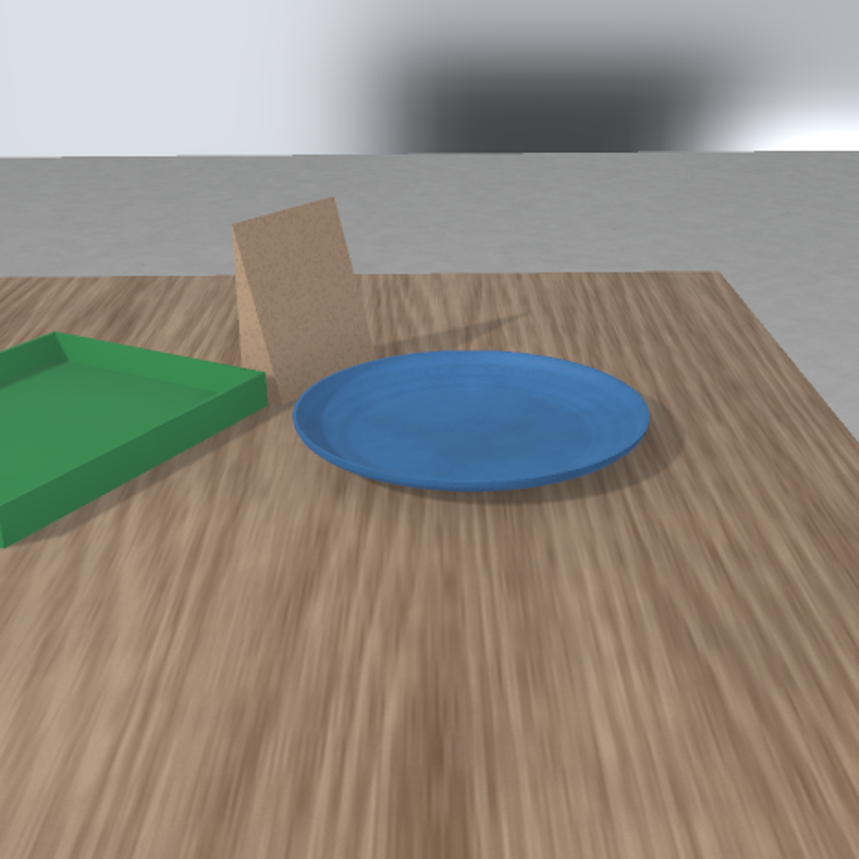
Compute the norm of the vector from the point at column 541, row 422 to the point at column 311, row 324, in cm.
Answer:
14.0 centimetres
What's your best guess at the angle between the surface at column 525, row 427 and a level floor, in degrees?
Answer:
0 deg
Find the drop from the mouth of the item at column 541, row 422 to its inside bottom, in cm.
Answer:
1.3 centimetres
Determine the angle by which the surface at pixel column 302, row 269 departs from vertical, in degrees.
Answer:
17 deg
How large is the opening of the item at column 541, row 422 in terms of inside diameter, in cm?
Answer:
16.8 centimetres
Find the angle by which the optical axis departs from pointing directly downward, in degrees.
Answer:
67 deg
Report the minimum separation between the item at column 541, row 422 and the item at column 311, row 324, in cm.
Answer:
2.1 centimetres
